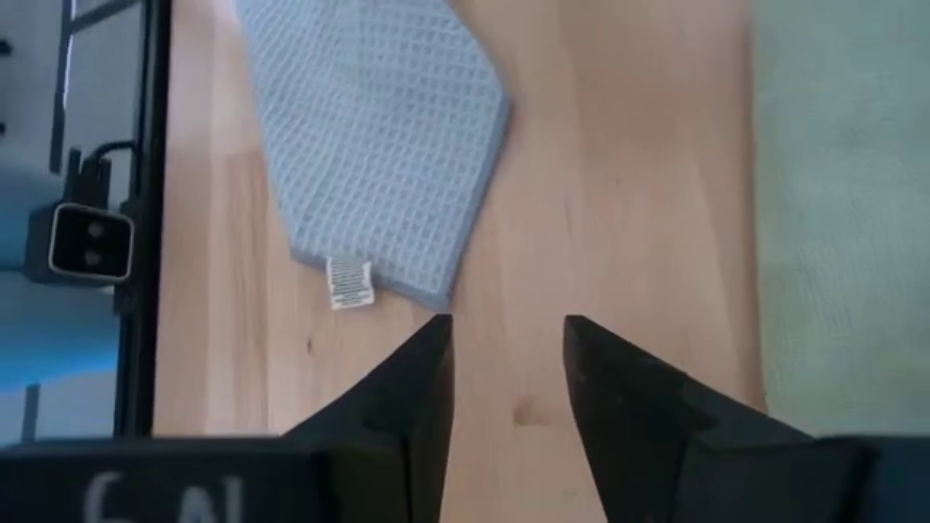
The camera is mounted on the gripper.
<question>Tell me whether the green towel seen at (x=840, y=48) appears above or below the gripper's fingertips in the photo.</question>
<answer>above</answer>
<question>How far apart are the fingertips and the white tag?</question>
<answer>14.7 cm</answer>
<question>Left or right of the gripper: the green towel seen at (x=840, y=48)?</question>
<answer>right</answer>
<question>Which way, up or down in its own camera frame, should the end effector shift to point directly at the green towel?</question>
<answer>up</answer>
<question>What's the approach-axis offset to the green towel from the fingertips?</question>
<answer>8.4 cm</answer>
